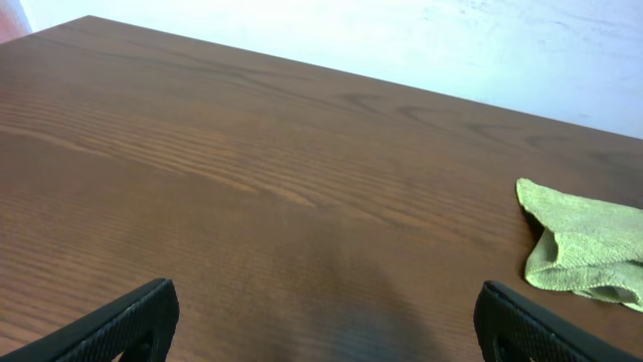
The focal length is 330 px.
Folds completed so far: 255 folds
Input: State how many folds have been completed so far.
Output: 255 folds have been completed so far.
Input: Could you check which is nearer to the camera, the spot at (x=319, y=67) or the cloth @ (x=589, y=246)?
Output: It looks like the cloth @ (x=589, y=246) is nearer.
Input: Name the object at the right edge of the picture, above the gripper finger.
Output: A light green cloth.
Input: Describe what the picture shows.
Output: A crumpled light green cloth lies on a brown wooden table in front of a pale wall, with two black gripper fingers at the bottom edge.
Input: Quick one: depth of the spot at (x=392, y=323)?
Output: Approximately 24.9 centimeters.
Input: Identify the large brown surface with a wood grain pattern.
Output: A wooden table top.
